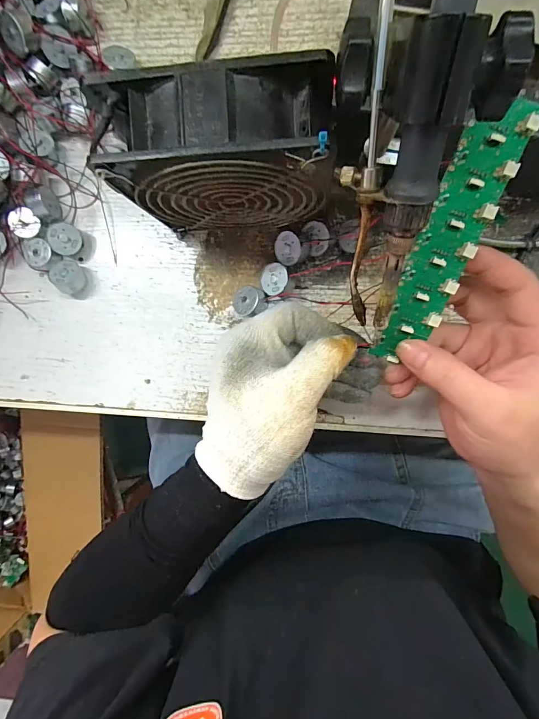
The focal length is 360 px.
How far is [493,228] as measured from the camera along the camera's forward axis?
10.72 inches

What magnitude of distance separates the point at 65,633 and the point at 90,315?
24.6 centimetres

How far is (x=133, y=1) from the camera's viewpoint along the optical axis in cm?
28.9

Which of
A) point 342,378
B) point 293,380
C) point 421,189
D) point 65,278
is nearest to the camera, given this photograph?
point 421,189

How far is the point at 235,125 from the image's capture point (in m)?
0.171

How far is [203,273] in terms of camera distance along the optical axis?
0.975 ft

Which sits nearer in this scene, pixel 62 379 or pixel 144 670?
pixel 144 670

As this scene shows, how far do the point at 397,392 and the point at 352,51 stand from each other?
0.169 metres

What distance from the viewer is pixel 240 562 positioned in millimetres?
353

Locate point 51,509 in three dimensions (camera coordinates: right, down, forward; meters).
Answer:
(-0.306, 0.211, 0.509)

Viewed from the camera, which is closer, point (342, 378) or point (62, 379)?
point (342, 378)

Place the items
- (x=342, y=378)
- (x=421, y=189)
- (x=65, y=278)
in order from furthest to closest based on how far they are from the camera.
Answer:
(x=65, y=278) > (x=342, y=378) > (x=421, y=189)

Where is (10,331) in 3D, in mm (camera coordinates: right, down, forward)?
(-220, -23, 313)

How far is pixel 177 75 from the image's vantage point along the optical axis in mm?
171

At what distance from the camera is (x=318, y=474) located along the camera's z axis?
0.398 m

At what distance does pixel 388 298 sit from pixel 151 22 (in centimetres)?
28.9

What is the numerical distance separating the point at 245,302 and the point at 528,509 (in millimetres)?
238

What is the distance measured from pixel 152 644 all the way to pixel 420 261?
323 mm

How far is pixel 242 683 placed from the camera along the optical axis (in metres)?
0.228

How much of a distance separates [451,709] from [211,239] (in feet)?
1.157

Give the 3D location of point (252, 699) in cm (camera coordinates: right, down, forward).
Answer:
(-1.1, 21.0, 21.8)

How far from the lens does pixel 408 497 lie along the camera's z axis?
14.94 inches
